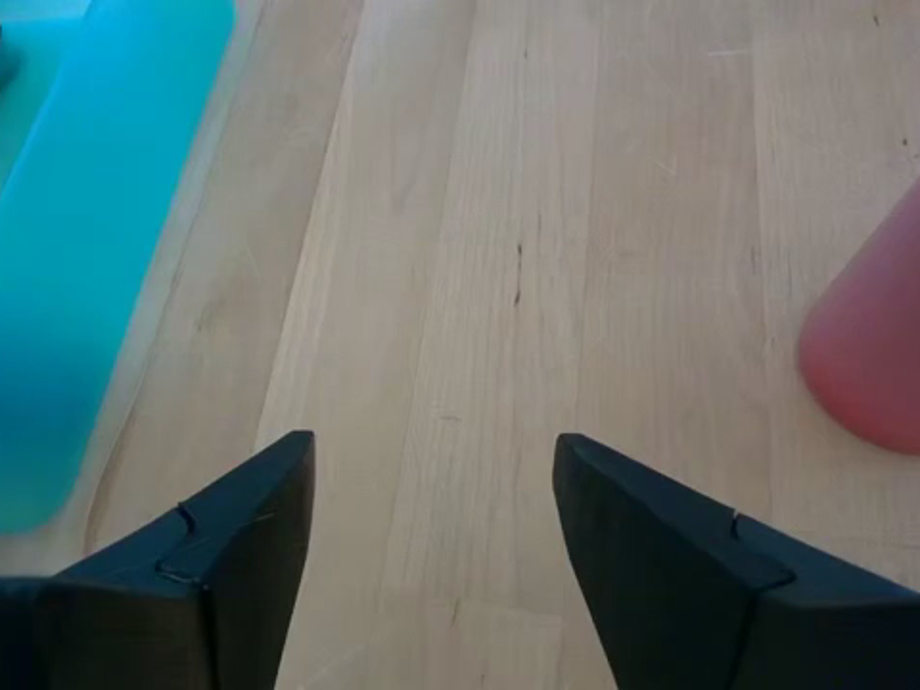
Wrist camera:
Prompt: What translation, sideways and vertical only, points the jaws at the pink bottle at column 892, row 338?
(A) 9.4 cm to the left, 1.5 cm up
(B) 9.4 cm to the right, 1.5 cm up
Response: (B) 9.4 cm to the right, 1.5 cm up

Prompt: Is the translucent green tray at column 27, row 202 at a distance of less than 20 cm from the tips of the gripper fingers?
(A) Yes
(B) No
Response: (A) Yes

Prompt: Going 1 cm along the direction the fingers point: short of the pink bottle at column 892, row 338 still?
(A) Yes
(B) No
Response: (A) Yes

